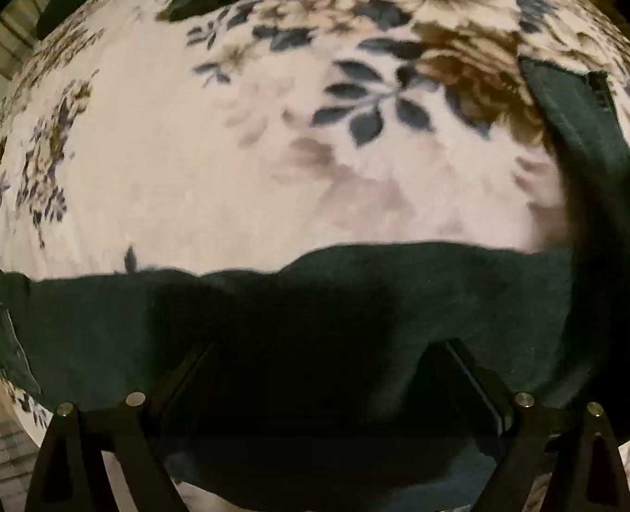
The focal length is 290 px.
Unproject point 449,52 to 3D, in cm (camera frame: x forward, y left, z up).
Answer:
(15.2, -9.6, 15.0)

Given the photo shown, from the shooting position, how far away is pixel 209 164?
6.36 inches

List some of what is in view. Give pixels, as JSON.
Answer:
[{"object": "floral blanket", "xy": [187, 166]}, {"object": "dark green pants", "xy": [373, 315]}]

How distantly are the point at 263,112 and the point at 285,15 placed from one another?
11.5cm

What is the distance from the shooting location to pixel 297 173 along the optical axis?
0.500 ft

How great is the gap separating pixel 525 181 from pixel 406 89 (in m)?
0.09

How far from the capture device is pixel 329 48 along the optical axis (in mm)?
164

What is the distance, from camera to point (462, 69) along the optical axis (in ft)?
0.49

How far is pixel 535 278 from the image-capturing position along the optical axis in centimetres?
10.9

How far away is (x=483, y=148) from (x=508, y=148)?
20mm

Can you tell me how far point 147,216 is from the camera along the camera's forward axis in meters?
0.16

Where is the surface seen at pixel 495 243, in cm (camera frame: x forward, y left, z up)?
(13.0, -9.6, 0.7)

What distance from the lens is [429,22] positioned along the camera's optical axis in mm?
158

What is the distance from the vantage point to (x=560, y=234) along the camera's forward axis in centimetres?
12.5
